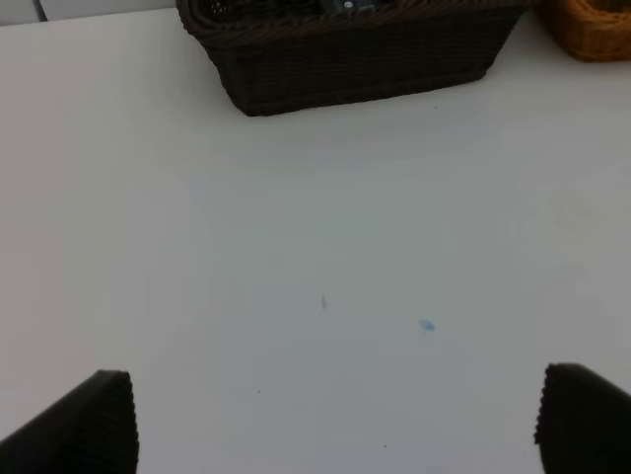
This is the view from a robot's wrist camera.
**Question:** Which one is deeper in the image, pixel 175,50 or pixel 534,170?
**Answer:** pixel 175,50

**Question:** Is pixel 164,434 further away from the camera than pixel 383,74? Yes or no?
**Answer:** no

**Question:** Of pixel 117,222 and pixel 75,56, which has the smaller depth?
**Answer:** pixel 117,222

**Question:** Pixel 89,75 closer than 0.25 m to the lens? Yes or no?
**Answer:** no

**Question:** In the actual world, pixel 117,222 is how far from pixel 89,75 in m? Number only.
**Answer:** 0.175

